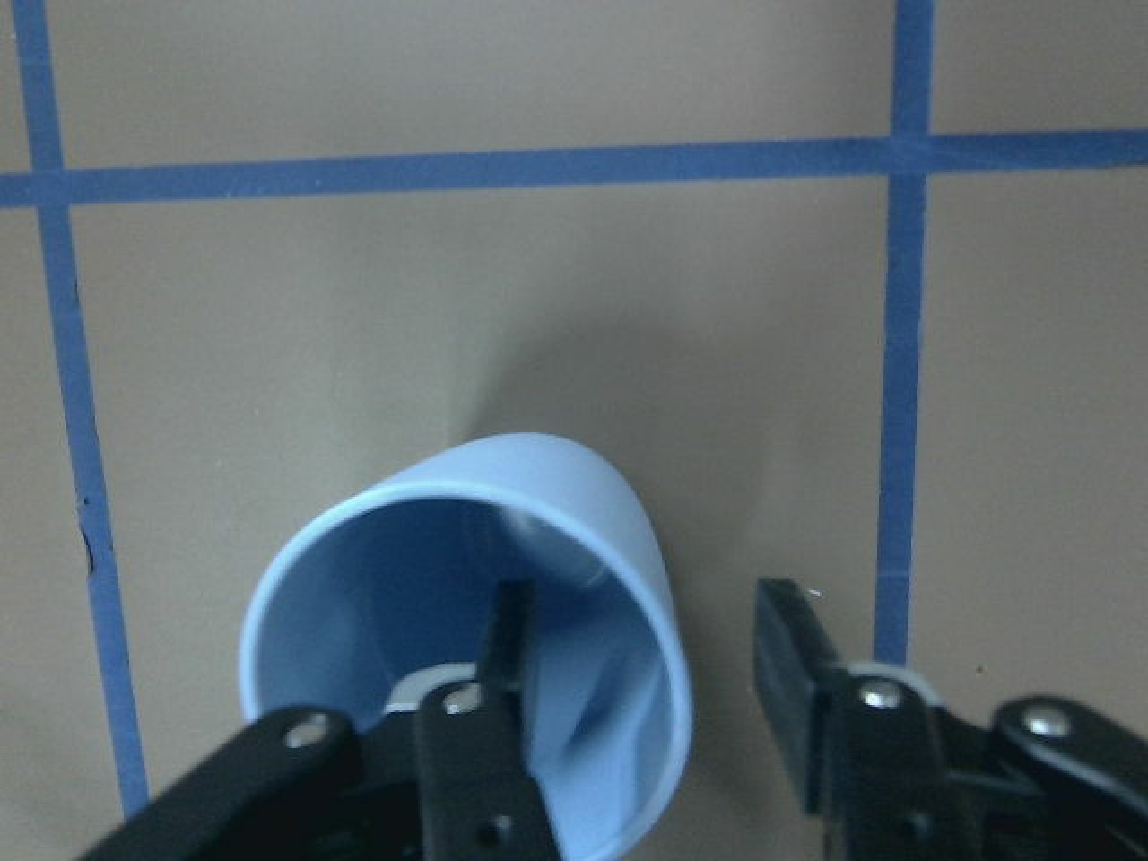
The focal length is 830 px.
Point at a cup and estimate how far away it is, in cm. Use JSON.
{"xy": [377, 596], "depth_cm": 19.4}
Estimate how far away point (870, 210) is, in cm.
21.9
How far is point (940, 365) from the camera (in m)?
0.22
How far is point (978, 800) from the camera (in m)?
0.10
